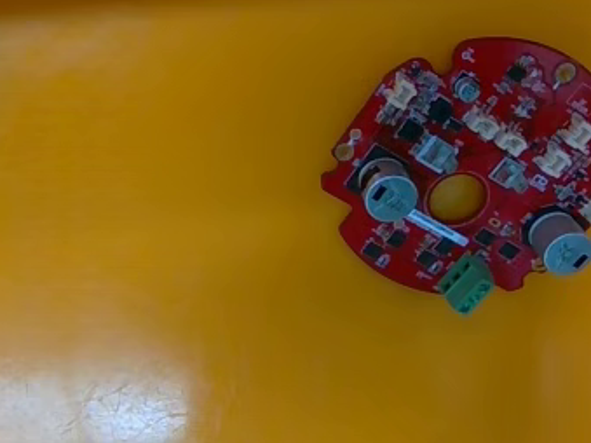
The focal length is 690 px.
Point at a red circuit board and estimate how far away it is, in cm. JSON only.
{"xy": [534, 102], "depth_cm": 20.9}
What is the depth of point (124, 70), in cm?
21.3
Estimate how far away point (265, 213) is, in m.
0.234
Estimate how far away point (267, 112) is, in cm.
22.0
